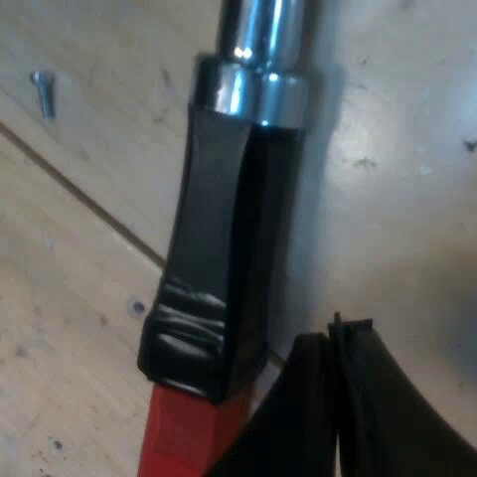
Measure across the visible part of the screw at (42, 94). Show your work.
Actual size ≈ 1.2 cm
Edges: (42, 71), (42, 113)
Size in the image = 113 - 71 = 42 px
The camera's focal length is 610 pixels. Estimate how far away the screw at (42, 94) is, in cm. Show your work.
Depth = focal length · actual size / size in the image = 610 · 1.2 / 42 = 17.4 cm
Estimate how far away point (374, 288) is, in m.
0.15
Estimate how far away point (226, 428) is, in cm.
15.9
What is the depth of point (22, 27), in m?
0.17
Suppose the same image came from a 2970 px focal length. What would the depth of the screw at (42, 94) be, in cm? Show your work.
Depth = focal length · actual size / size in the image = 2970 · 1.2 / 42 = 84.9 cm
